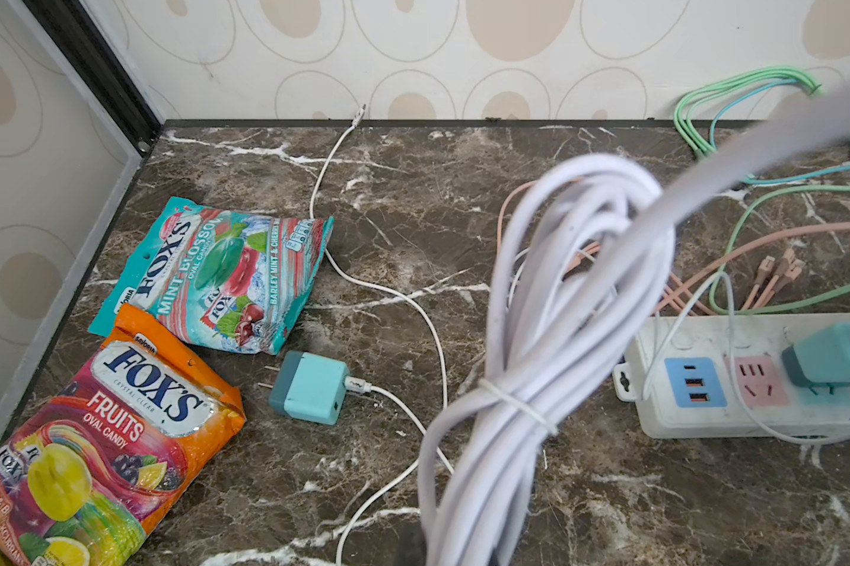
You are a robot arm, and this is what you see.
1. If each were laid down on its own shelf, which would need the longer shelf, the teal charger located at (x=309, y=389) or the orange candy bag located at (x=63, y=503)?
the orange candy bag
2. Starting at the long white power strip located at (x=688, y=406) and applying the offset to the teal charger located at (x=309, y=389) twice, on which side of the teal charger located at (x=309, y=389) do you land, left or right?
left
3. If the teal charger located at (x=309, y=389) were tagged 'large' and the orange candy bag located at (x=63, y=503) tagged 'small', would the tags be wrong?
yes
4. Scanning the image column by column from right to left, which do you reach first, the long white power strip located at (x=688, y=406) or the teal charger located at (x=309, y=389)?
the long white power strip
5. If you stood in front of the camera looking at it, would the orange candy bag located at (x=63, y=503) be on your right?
yes
